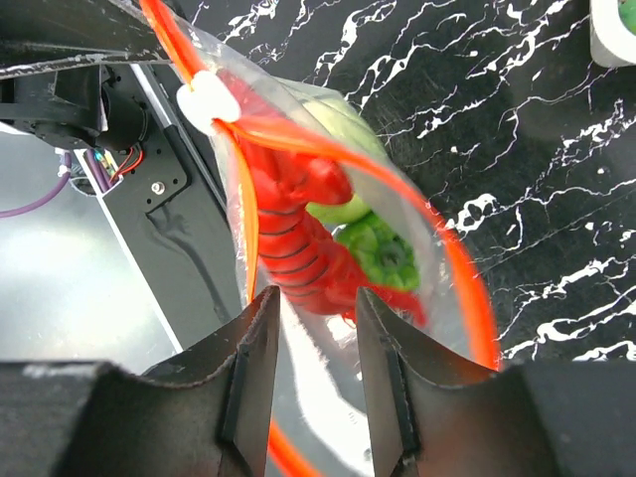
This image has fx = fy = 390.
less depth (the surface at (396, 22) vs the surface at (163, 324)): The surface at (396, 22)
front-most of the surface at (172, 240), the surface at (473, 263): The surface at (473, 263)
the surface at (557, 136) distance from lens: 34.7 cm
